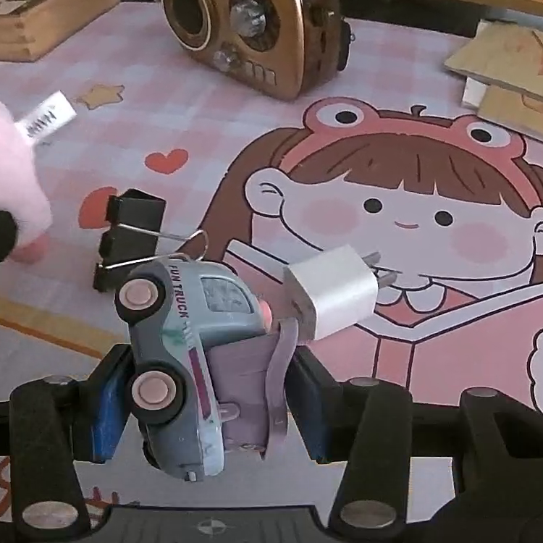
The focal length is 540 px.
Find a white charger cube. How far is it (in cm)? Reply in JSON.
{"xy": [330, 289], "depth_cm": 19.7}
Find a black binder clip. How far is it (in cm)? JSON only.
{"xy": [133, 213], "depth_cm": 22.0}
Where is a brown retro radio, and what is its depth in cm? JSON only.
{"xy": [250, 11], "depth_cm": 30.5}
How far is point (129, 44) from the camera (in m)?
0.43
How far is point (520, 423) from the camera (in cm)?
7.2
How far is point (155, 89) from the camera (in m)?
0.37
